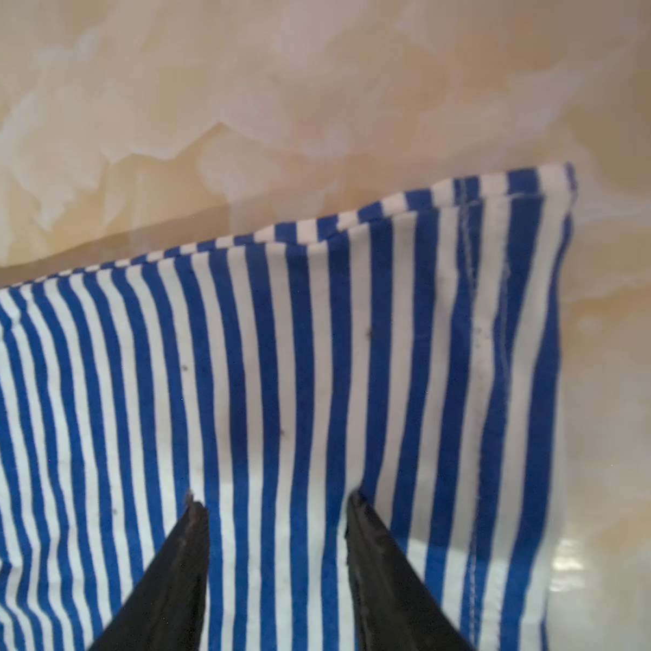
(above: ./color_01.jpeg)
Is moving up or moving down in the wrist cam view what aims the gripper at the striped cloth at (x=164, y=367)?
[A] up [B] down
[A] up
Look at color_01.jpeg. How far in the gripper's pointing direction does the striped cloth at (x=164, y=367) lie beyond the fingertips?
2.1 centimetres.
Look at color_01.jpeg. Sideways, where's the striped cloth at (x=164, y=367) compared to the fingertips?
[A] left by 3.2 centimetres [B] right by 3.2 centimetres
[A] left by 3.2 centimetres
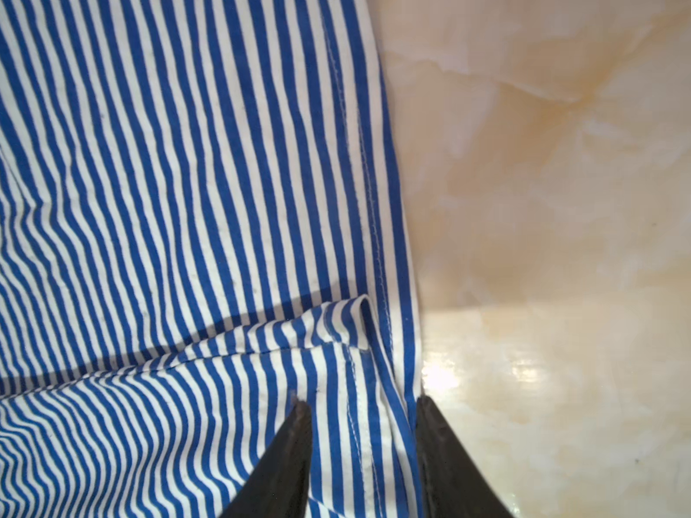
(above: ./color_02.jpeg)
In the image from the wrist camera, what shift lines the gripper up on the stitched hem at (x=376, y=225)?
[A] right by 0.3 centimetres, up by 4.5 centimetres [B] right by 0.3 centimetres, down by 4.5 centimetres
[A] right by 0.3 centimetres, up by 4.5 centimetres
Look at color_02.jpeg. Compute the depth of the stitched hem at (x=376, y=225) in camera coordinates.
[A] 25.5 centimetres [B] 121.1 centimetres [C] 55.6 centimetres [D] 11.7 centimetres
[D] 11.7 centimetres
